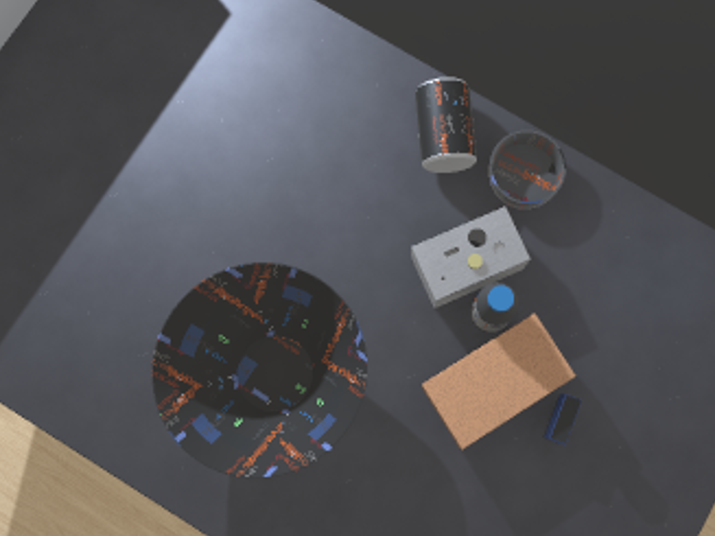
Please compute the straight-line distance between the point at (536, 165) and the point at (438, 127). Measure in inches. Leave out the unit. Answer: 6
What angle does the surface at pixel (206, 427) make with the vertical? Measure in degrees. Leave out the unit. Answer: 35
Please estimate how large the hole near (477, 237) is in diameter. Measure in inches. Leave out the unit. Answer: 1
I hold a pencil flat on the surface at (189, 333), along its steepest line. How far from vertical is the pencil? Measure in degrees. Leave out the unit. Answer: 34
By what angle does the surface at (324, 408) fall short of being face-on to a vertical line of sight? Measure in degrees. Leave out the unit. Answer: 54
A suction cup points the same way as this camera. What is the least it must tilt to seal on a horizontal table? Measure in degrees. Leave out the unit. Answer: 11
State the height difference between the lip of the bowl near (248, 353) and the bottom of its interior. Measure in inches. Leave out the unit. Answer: 4
